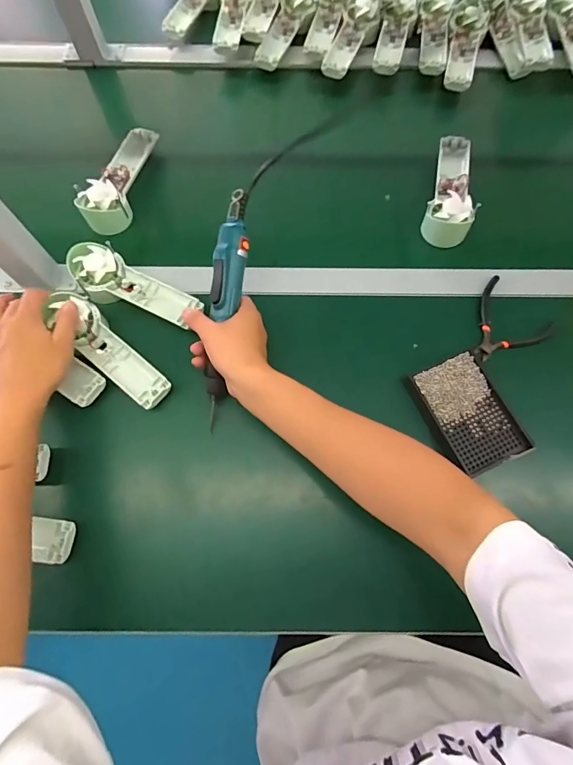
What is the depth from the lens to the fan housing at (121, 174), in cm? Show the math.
Edges: (135, 128), (101, 235)
True size across the line of sight ≈ 16.2 cm
Size in pixels = sqrt((135 - 101)^2 + (235 - 128)^2) = 112 px
Focal length ≈ 410 px
Distance = focal length * true size / size in pixels = 410 * 16.2 / 112 = 59.3 cm
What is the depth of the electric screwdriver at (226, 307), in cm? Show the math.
Edges: (245, 193), (210, 430)
True size across the line of sight ≈ 27.8 cm
Size in pixels = sqrt((245 - 210)^2 + (430 - 193)^2) = 240 px
Distance = focal length * true size / size in pixels = 410 * 27.8 / 240 = 47.5 cm
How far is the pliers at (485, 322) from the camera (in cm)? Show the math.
Edges: (493, 275), (493, 353)
True size across the line of sight ≈ 10.2 cm
Size in pixels = 353 - 275 = 78 px
Distance = focal length * true size / size in pixels = 410 * 10.2 / 78 = 53.6 cm
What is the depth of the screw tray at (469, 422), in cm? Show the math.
Edges: (437, 364), (499, 464)
True size across the line of sight ≈ 14.0 cm
Size in pixels = sqrt((499 - 437)^2 + (464 - 364)^2) = 118 px
Distance = focal length * true size / size in pixels = 410 * 14.0 / 118 = 48.6 cm
